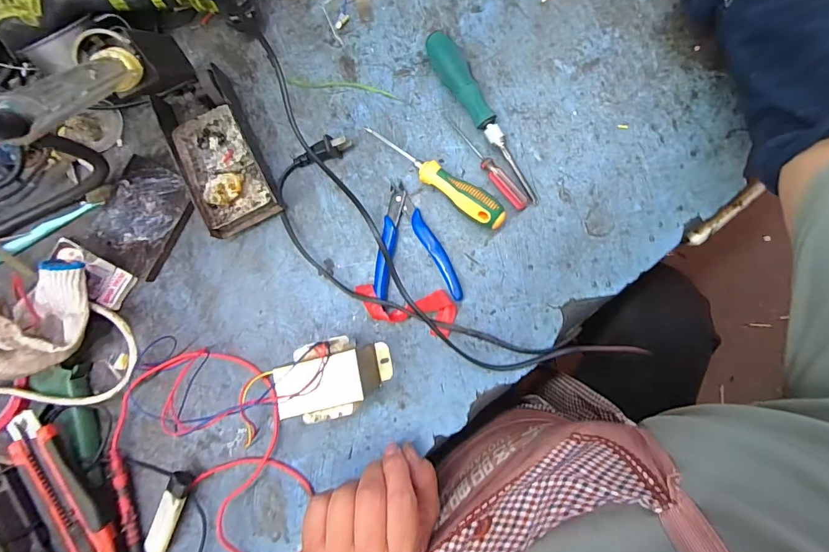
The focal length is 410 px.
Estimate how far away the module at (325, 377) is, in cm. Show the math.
Opposite edges: (271, 380), (393, 372)
True span parallel to the image plane ≈ 10.2 cm
Span in the image = √((393 - 271)² + (380 - 372)²) = 122 px
Depth = focal length × true span / span in the image = 410 × 10.2 / 122 = 34.3 cm
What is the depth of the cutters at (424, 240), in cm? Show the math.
Opposite edges: (392, 184), (460, 302)
True span parallel to the image plane ≈ 12.7 cm
Span in the image = √((460 - 392)² + (302 - 184)²) = 136 px
Depth = focal length × true span / span in the image = 410 × 12.7 / 136 = 38.3 cm
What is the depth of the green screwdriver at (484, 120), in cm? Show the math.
Opposite edges: (437, 30), (533, 203)
True span parallel to the image plane ≈ 18.6 cm
Span in the image = √((533 - 437)² + (203 - 30)²) = 198 px
Depth = focal length × true span / span in the image = 410 × 18.6 / 198 = 38.5 cm
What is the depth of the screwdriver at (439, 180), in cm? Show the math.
Opposite edges: (365, 128), (505, 221)
True span parallel to the image plane ≈ 15.7 cm
Span in the image = √((505 - 365)² + (221 - 128)²) = 168 px
Depth = focal length × true span / span in the image = 410 × 15.7 / 168 = 38.3 cm
